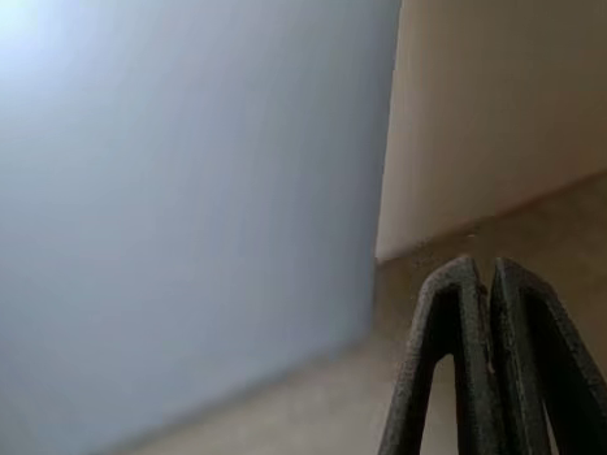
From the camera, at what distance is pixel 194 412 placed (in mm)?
1280

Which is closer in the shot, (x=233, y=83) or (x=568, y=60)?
(x=233, y=83)

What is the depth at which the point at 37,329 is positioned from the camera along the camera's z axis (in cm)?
100.7

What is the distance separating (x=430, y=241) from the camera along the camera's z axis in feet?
4.89

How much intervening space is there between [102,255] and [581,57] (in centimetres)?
76.4

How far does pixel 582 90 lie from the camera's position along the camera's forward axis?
1.33 meters

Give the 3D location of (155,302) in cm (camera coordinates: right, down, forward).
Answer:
(-17.9, 9.2, 106.8)

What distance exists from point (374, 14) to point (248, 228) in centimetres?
29.8

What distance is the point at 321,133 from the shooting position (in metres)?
1.00

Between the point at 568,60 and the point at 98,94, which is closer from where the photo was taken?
the point at 98,94

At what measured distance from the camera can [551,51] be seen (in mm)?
1228

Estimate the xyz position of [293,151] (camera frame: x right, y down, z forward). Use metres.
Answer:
(-0.010, -0.087, 0.997)

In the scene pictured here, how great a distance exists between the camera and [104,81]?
82.3 centimetres

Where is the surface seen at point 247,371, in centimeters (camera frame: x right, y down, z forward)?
(-8.2, 21.3, 127.3)

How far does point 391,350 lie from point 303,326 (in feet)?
0.60

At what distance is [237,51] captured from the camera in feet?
2.84

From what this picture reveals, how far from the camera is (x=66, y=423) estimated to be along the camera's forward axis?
45.68 inches

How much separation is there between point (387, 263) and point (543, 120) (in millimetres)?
360

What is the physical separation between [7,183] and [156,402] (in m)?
0.47

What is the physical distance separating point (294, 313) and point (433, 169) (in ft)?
1.02
